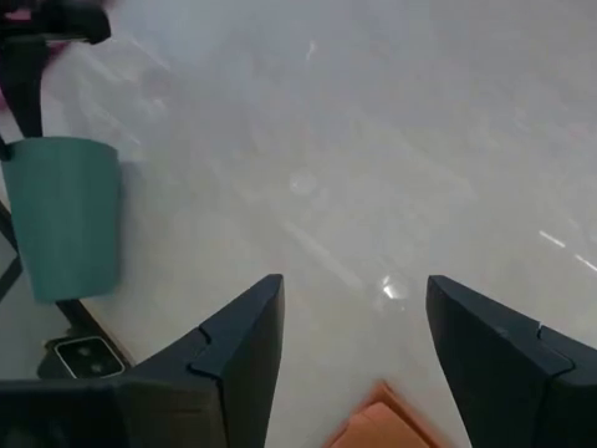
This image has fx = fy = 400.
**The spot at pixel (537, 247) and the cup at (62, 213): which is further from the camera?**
cup at (62, 213)

